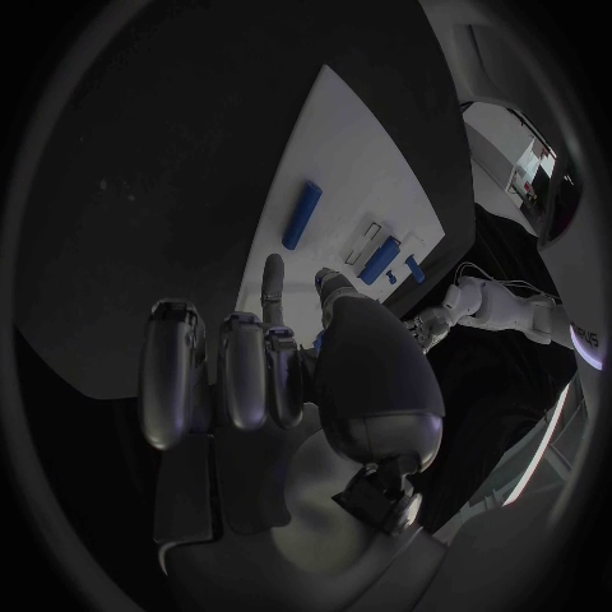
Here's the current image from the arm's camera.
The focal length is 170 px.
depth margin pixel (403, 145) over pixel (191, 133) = 5.5cm
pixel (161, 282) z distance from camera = 13.4cm
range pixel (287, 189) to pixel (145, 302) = 17.2cm
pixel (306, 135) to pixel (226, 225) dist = 8.2cm
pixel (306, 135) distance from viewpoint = 9.9cm
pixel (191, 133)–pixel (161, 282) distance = 11.4cm
